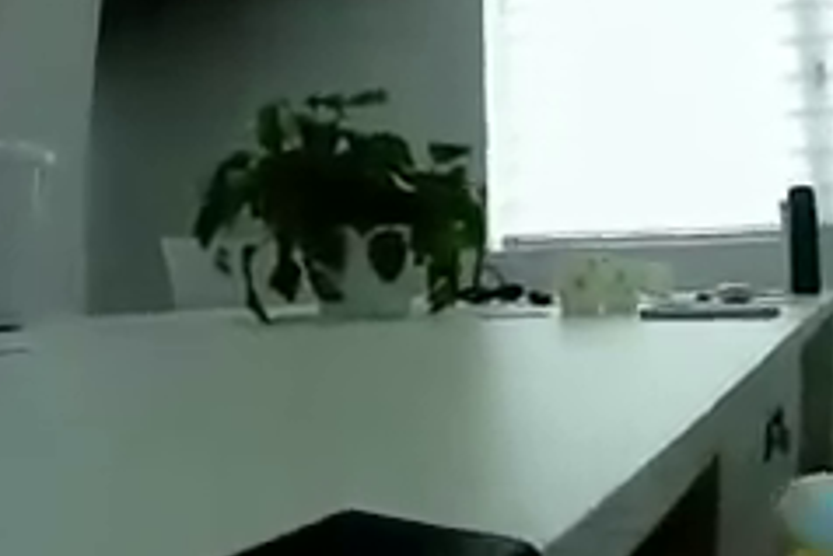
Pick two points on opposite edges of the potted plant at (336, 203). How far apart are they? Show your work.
Actual size ≈ 39.3 cm
Edges: (200, 207), (480, 200)
Apparent size = √((480 - 200)² + (207 - 200)²) = 280 px
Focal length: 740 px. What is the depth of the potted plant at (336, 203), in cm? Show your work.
Distance from the camera = focal length · actual size / apparent size = 740 · 39.3 / 280 = 103.9 cm
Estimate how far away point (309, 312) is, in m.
1.067
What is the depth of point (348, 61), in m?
3.005
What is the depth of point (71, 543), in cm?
14.4
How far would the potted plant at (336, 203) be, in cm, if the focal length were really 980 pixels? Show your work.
Distance from the camera = focal length · actual size / apparent size = 980 · 39.3 / 280 = 137.6 cm
